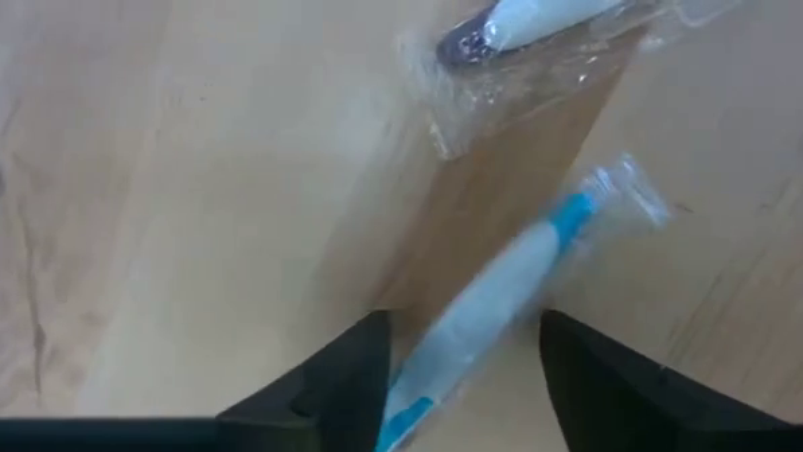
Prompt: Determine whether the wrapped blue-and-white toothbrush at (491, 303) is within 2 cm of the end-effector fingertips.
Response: Yes

